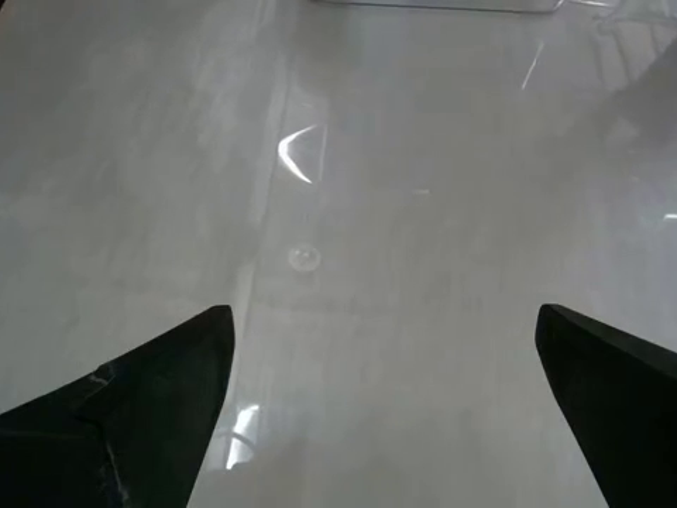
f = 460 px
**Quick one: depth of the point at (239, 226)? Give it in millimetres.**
275 millimetres

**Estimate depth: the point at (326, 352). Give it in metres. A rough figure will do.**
0.25 metres

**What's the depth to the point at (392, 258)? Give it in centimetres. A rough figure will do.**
27 centimetres

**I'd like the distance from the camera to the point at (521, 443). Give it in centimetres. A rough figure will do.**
23 centimetres

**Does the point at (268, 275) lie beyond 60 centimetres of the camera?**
no

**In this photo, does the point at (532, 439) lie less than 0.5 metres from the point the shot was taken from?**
yes

